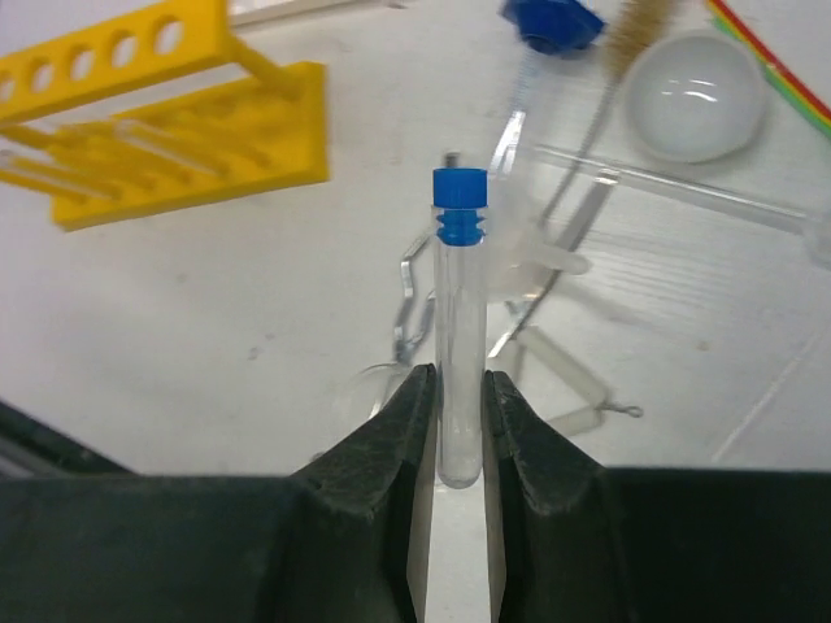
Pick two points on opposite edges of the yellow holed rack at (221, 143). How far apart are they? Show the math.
Physical span ≈ 21.5 cm
Edge pixels: (5, 137), (324, 75)
Span in the image = sqrt((324 - 5)^2 + (137 - 75)^2) = 325 px
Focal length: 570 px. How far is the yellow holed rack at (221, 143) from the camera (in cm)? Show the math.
Distance = focal length * physical span / span in the image = 570 * 21.5 / 325 = 37.7 cm
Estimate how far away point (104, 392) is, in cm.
40.4
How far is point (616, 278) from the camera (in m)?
0.292
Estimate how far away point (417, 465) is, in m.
0.086
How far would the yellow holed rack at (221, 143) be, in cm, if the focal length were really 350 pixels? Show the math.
Distance = focal length * physical span / span in the image = 350 * 21.5 / 325 = 23.2 cm
